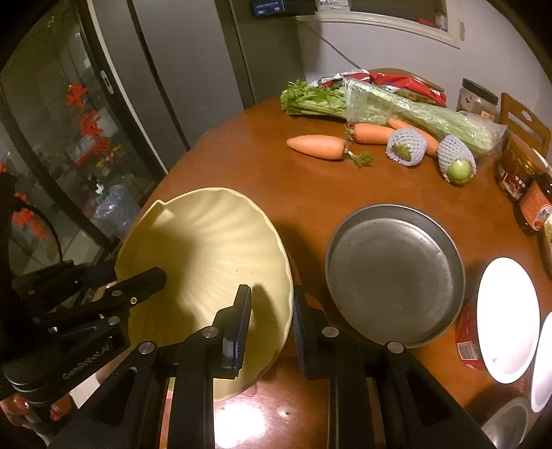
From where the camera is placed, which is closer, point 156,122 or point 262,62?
point 262,62

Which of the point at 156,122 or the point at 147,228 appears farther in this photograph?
the point at 156,122

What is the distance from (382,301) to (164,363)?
0.548ft

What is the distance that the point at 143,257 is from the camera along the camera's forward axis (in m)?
0.153

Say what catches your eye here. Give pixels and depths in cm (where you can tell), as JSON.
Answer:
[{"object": "round metal pan", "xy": [393, 273], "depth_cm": 17.1}, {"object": "small metal bowl", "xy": [507, 425]}]

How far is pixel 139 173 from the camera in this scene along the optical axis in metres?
1.446

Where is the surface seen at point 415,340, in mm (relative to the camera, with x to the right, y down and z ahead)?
(116, 84, 129)

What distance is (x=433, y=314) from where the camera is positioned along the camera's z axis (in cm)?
13.9

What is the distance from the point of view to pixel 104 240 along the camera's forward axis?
48.83 inches

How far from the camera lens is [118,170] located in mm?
1268

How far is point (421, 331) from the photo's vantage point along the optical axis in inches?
5.27

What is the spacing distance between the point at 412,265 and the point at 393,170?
14.6 cm

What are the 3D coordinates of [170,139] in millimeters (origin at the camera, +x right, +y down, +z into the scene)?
(-635, -604, 1121)

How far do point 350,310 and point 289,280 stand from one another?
0.258ft

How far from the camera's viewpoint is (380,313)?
0.154m

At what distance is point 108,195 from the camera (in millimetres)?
1035

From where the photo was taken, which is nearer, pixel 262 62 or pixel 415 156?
pixel 415 156

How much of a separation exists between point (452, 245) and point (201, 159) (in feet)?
1.224
